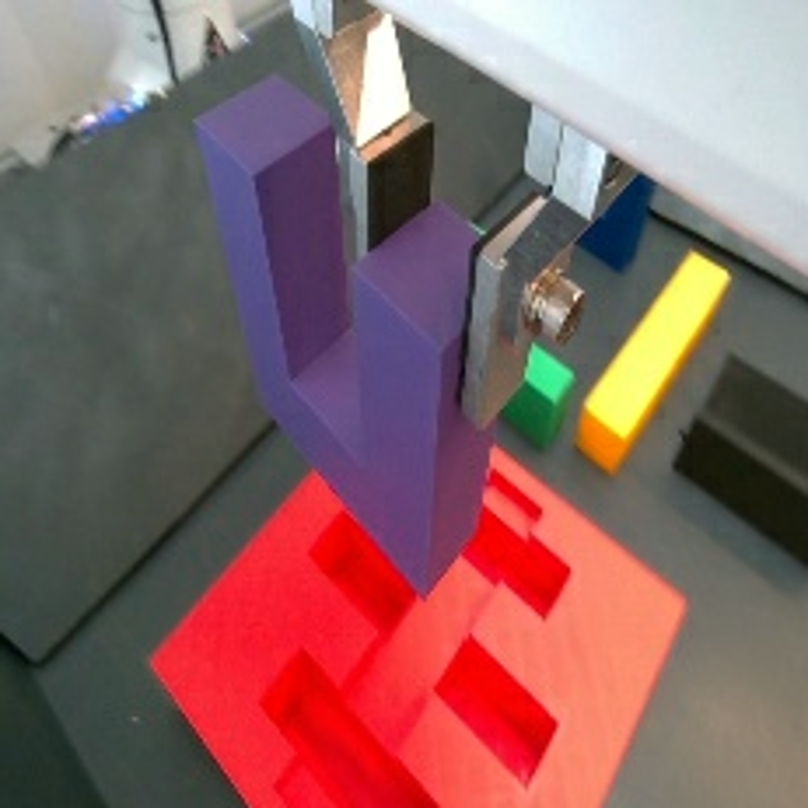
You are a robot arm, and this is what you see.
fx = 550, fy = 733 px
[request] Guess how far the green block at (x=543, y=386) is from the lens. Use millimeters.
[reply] 428 mm
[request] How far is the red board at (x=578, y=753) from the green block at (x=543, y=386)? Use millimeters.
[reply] 210 mm
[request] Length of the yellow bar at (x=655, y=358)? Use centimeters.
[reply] 20.2 cm
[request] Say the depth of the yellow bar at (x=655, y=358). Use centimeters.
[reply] 45.1 cm
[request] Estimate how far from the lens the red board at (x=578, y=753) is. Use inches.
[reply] 11.5 in
